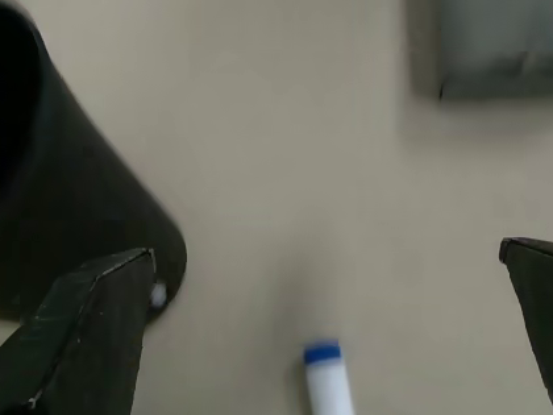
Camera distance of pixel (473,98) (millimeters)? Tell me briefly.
Pixel (473,98) is at a depth of 203mm.
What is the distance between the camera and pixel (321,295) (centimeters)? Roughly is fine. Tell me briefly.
Along the camera's viewing axis, pixel (321,295) is 19cm out.
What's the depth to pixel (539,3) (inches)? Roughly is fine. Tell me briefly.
The depth of pixel (539,3) is 8in.
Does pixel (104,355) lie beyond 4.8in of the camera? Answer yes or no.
No
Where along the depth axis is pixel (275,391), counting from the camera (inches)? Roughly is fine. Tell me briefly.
Pixel (275,391) sits 7in from the camera.
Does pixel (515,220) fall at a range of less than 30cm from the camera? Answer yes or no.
Yes
